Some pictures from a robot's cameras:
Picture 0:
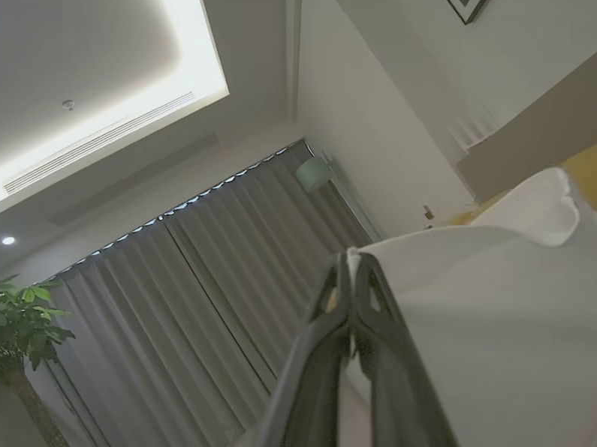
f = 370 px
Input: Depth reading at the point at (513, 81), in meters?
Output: roughly 1.42 metres
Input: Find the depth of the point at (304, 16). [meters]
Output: roughly 2.26 metres
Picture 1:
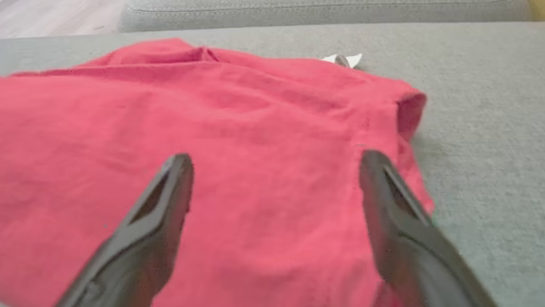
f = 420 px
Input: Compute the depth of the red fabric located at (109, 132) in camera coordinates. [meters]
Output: roughly 0.16 metres
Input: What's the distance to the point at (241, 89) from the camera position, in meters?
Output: roughly 0.18 metres
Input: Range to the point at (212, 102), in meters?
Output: roughly 0.18 metres
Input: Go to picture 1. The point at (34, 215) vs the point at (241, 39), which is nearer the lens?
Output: the point at (34, 215)
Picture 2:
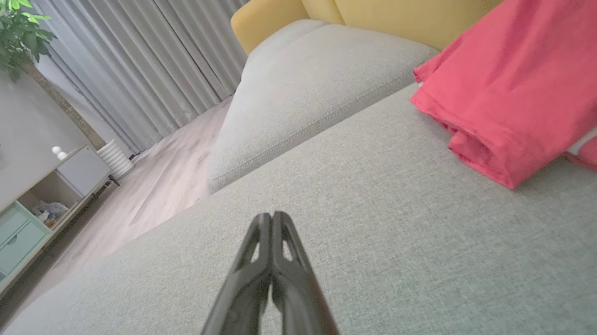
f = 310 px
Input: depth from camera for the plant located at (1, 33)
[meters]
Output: roughly 2.38 metres
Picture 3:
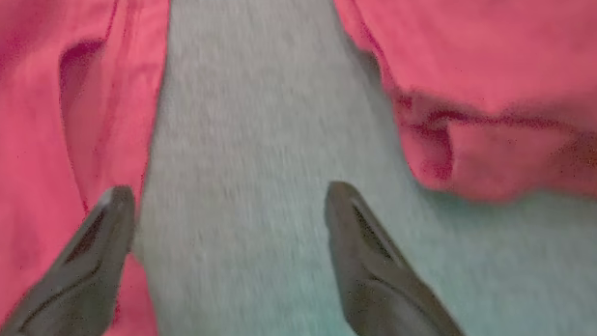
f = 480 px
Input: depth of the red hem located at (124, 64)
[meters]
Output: roughly 0.16 metres
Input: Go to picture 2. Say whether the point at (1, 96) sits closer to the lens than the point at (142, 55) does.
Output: yes
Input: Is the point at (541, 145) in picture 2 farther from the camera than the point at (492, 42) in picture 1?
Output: no
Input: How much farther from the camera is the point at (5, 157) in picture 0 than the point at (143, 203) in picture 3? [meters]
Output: 2.41 metres
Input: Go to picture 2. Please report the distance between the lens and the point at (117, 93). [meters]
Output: roughly 3.52 metres
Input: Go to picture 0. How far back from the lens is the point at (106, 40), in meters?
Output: roughly 2.16 metres
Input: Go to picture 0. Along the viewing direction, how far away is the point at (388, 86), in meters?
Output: roughly 1.82 metres
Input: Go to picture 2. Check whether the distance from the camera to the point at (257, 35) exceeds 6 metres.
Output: no
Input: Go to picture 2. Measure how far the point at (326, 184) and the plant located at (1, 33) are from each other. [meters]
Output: roughly 3.46 metres
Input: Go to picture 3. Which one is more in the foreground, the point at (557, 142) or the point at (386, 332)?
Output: the point at (386, 332)
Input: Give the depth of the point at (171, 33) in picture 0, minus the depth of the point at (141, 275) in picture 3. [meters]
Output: 2.21 metres
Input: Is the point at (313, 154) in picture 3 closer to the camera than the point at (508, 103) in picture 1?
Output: yes
